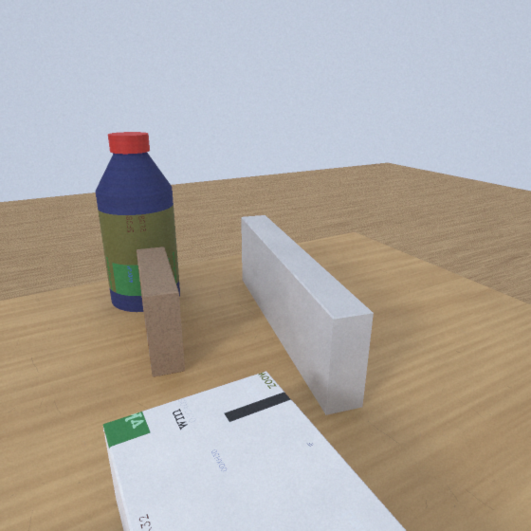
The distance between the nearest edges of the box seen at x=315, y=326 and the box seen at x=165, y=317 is 7 centimetres.
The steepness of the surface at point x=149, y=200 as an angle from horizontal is 89°.
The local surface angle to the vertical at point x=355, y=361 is 0°.
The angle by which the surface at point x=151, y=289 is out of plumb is 89°.
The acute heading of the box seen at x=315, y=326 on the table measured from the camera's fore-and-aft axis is 17°.
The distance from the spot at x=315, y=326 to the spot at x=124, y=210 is 17 centimetres.
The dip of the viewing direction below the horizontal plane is 23°.
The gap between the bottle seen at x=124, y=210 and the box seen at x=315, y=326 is 6 centimetres.
